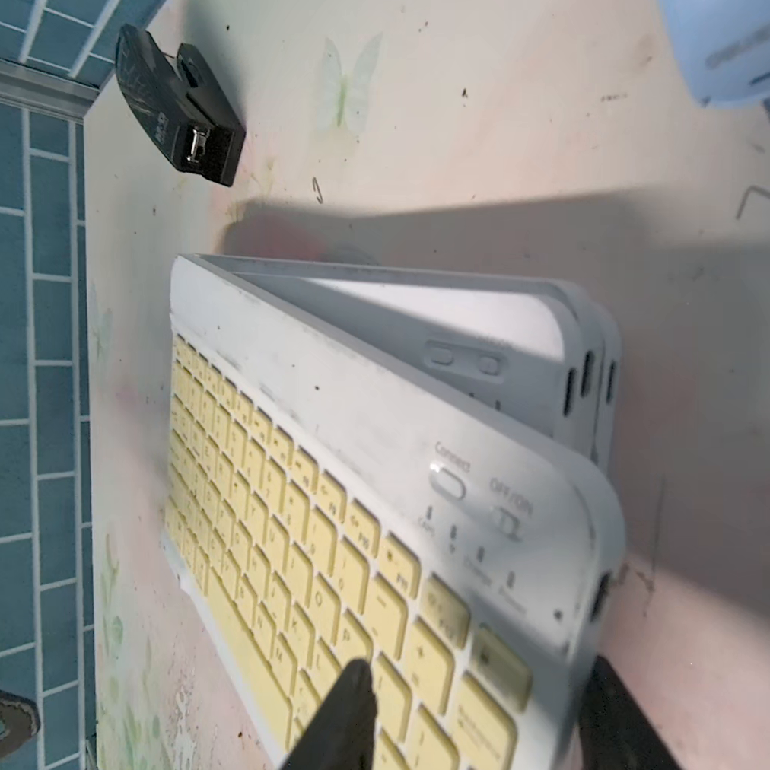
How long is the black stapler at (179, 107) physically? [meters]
0.102 meters.

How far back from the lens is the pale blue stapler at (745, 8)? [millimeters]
75 millimeters.

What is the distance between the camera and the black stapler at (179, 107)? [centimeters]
25.0 centimeters.

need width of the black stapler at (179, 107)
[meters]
0.046 meters.

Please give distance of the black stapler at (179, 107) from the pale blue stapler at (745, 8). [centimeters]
26.1 centimeters.

